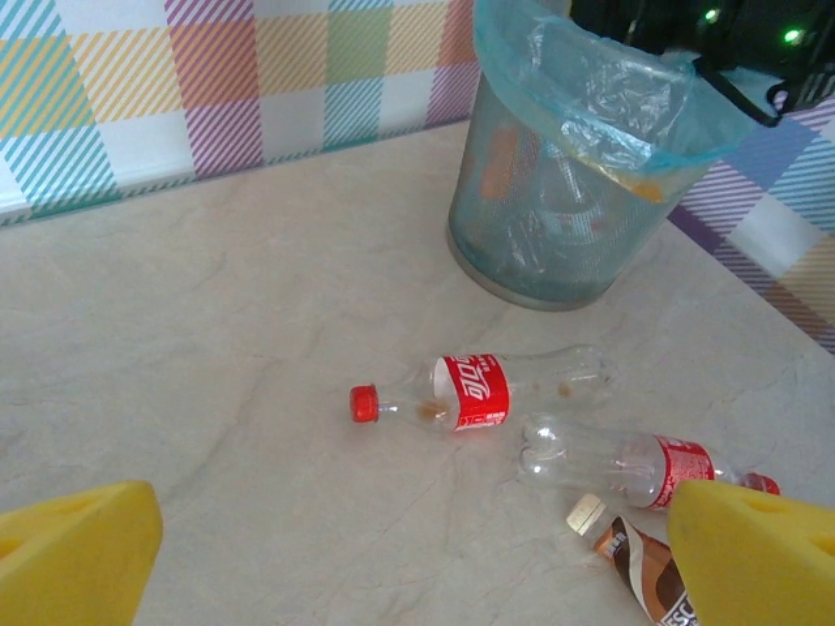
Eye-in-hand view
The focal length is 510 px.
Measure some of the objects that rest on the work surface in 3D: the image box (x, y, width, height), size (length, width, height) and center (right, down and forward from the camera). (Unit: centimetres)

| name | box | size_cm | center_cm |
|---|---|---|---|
| clear plastic bottle | [351, 346, 262, 84] | [24.0, 7.6, 6.0] | [6.2, 7.0, 46.0] |

